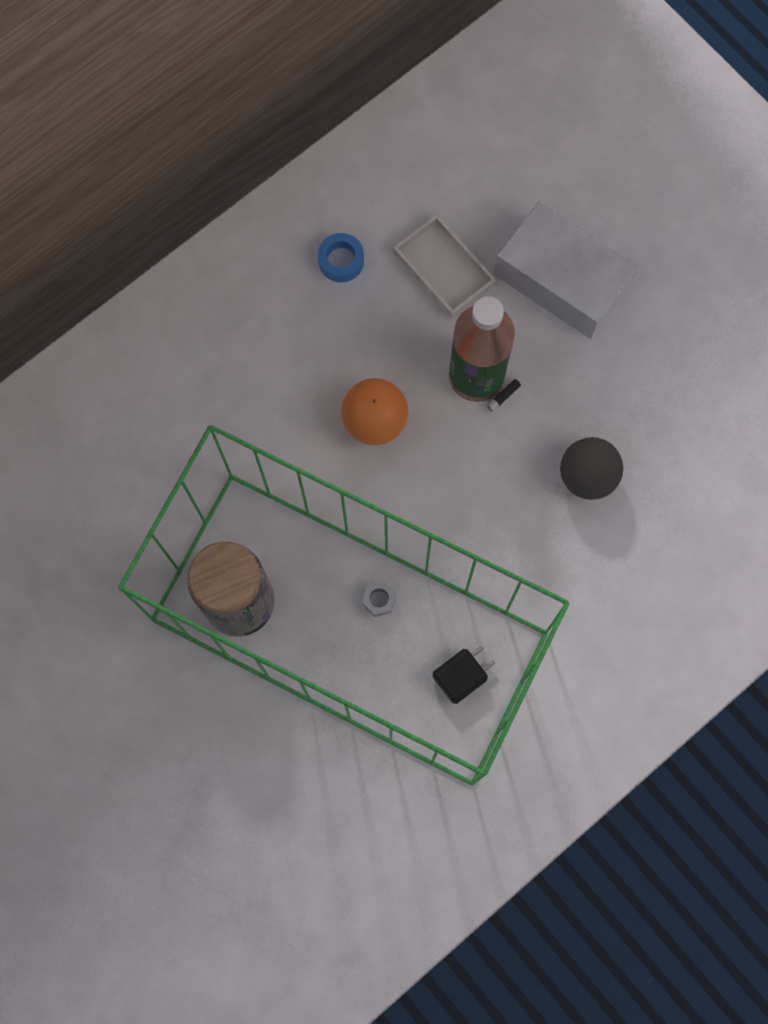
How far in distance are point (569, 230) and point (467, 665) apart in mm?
489

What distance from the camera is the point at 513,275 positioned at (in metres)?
1.539

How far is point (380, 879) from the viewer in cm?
141.8

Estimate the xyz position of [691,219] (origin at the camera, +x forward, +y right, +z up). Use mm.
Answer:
(1588, 350, 333)

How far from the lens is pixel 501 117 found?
162.0 cm

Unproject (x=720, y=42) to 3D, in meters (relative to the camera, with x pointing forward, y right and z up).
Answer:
(2.457, 0.592, 0.827)

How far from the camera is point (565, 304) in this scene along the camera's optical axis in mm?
1517

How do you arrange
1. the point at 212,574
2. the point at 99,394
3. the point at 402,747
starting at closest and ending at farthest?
the point at 212,574 → the point at 402,747 → the point at 99,394

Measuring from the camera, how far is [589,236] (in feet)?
5.011

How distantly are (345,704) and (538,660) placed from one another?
0.595 feet

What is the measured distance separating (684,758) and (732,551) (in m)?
0.753

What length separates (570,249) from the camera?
1.524 meters

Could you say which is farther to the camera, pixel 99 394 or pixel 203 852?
pixel 99 394

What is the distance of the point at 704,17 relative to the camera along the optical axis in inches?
97.21

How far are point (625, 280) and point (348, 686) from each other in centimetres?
53.0

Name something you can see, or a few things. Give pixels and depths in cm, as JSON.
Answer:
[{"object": "nut", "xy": [374, 589], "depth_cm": 147.1}, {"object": "ball", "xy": [591, 468], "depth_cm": 145.1}]

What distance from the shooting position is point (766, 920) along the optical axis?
6.906 feet

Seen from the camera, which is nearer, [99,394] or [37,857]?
[37,857]
